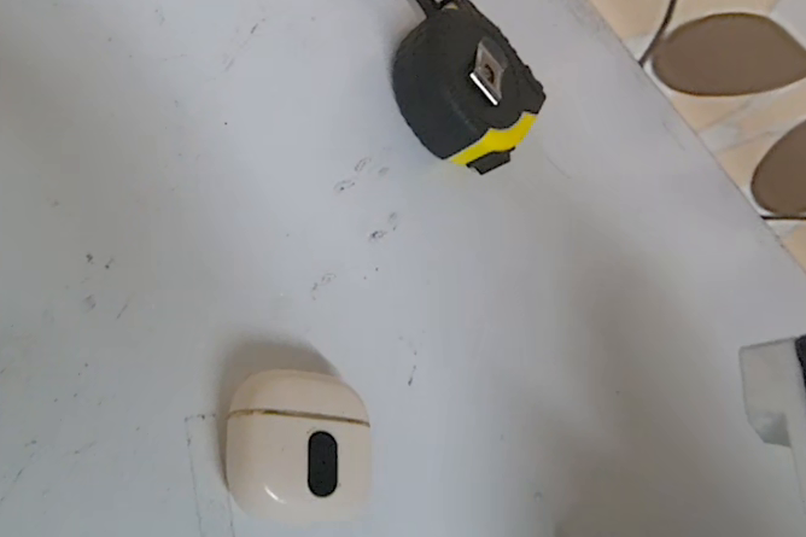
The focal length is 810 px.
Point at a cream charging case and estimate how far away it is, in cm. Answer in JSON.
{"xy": [299, 418], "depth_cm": 26.3}
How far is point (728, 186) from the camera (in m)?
0.574
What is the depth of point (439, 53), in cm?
36.7
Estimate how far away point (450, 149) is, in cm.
37.8
